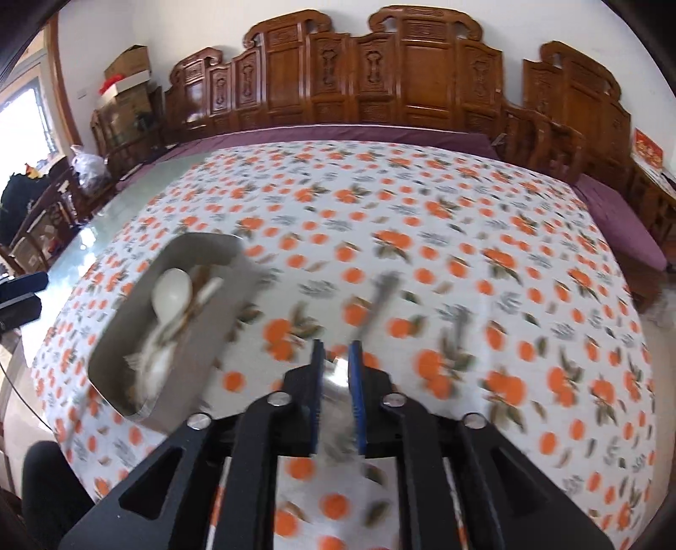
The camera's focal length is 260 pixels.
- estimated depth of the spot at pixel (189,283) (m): 0.260
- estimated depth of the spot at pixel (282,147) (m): 0.587
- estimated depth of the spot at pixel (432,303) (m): 0.244
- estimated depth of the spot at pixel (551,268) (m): 0.255
